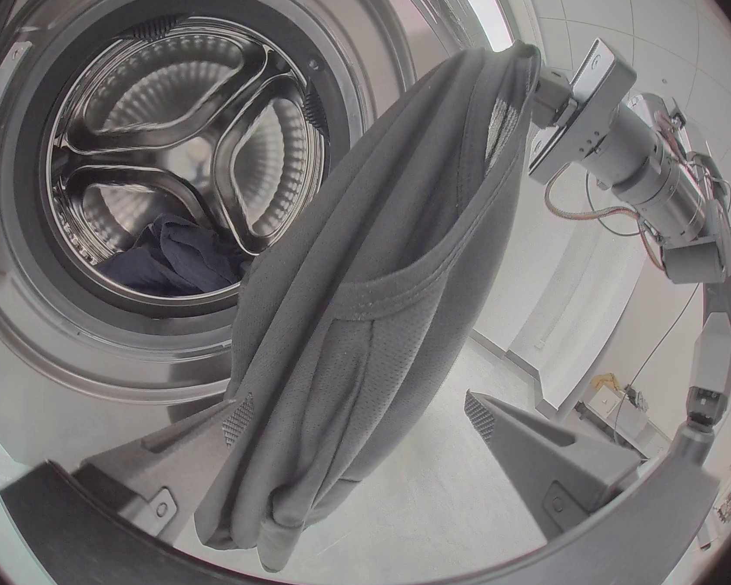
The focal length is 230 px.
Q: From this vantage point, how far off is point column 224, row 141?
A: 29.6 cm.
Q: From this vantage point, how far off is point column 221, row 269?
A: 29.8 cm.
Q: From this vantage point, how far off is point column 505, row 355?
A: 216.4 cm.
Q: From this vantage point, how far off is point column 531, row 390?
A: 152.9 cm.
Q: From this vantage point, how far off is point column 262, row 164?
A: 38.2 cm.
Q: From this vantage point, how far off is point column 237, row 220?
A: 40.3 cm.
